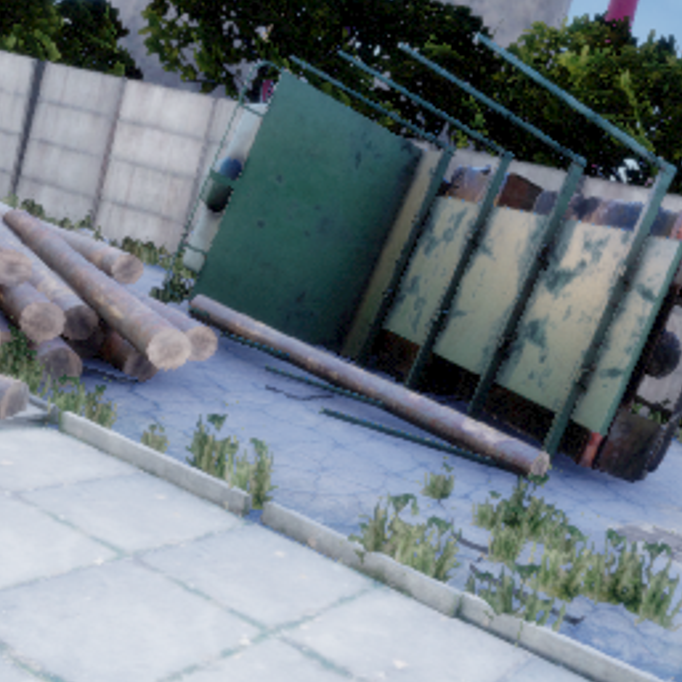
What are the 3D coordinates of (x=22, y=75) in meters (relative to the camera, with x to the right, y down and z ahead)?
(-7.52, -6.45, 22.92)

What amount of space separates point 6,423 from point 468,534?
3.33 metres

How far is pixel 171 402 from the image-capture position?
8.17 m

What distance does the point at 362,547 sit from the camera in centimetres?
515

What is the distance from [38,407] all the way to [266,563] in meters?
2.63

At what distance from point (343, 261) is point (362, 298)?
627 millimetres

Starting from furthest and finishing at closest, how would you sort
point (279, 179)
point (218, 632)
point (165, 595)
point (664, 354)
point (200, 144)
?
point (200, 144), point (279, 179), point (664, 354), point (165, 595), point (218, 632)

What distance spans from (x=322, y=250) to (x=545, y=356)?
4.61 meters

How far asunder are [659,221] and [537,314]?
165 centimetres

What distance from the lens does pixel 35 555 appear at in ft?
15.1

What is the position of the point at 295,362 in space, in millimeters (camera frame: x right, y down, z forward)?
(-449, 258, 9987)

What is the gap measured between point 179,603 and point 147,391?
4.19m

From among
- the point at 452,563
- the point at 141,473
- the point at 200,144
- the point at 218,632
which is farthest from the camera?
the point at 200,144

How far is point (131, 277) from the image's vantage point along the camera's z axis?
1014 cm

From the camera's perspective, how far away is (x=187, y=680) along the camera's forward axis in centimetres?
371

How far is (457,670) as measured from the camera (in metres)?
4.16

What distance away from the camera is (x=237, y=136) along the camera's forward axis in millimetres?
13555

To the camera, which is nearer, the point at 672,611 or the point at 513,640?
the point at 513,640

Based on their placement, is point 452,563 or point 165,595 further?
point 452,563

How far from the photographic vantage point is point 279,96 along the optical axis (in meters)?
11.8

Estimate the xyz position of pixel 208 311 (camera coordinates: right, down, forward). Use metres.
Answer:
(-1.57, -0.35, 11.18)

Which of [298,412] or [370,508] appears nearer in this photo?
[370,508]

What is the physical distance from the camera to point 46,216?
73.4ft
